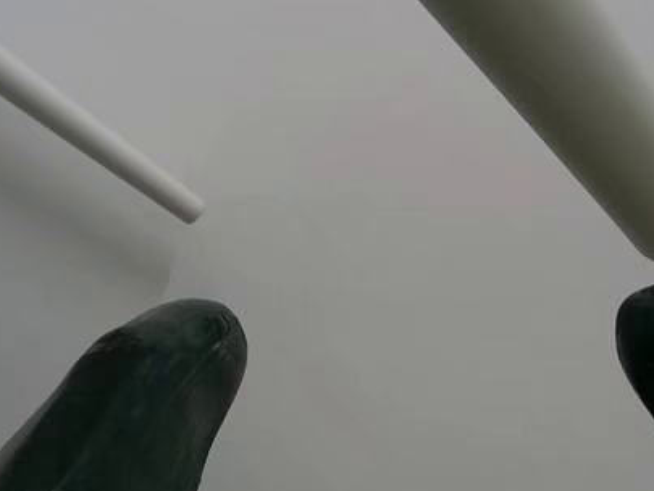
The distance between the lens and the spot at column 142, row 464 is 0.067 meters.
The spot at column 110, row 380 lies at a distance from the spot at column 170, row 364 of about 0.007 meters.
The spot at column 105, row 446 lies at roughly 0.064 meters from the camera.
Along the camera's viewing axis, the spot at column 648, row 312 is 0.092 meters out.
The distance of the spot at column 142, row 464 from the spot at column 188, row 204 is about 0.461 meters.
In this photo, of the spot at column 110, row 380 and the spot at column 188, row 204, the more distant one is the spot at column 188, row 204.
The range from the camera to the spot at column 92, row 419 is 0.066 meters.
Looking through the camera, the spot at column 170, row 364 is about 0.077 meters away.
